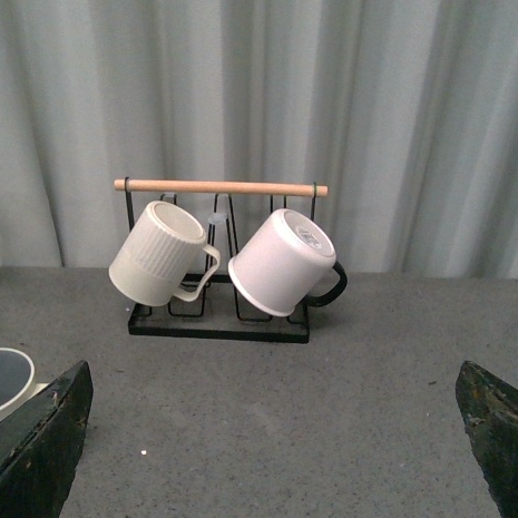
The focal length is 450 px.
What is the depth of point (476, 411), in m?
0.091
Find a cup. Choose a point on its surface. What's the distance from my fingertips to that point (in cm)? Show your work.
Where the fingertips would meet: at (264, 372), depth ≈ 10.0 cm
Cup: at (165, 242), depth ≈ 46.6 cm
Ahead = object depth - fingertip depth = 46.6 - 10.0 = 36.6 cm
Right of the fingertips ≈ -7.5 cm
Down from the fingertips ≈ -5.4 cm
Straight-line distance = √(ahead² + right² + down²) = √(36.6² + (-7.5)² + (-5.4)²) = 37.7 cm
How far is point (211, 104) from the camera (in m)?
0.574
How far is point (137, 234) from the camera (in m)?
0.483
